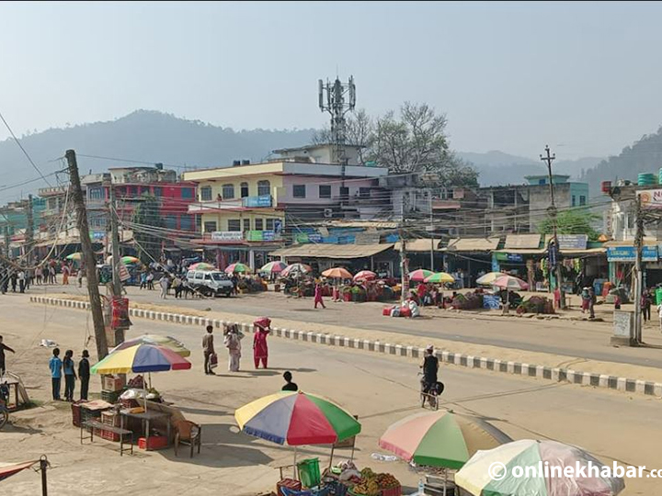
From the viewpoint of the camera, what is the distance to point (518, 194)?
64.1m

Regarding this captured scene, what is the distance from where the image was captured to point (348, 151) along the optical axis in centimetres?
7219

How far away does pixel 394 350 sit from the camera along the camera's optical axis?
912 inches

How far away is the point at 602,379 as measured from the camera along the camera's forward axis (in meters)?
17.9

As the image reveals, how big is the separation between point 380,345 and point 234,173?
40.0 m

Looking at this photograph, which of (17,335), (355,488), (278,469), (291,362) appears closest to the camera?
(355,488)

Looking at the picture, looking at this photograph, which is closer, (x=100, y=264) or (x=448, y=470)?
(x=448, y=470)

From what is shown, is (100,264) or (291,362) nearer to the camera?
(291,362)

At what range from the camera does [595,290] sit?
37.8 metres

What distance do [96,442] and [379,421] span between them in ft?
18.2

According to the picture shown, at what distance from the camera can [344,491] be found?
9.23m

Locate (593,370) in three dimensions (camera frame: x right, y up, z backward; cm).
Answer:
(674, -316, -1869)

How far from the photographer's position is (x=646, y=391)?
1707cm

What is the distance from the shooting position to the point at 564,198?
62.9 meters

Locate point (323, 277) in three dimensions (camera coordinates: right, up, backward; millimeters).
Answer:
(-495, -1863, -44672)

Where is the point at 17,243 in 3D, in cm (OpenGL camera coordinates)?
(-3369, 45, -7578)

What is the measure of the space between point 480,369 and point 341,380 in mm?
4292

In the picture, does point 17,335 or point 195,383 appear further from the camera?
point 17,335

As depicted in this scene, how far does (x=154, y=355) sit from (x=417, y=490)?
5974mm

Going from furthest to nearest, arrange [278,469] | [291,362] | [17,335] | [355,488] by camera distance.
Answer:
[17,335]
[291,362]
[278,469]
[355,488]

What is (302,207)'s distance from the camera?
189 ft

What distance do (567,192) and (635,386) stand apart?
158 ft

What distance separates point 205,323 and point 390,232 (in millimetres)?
20605
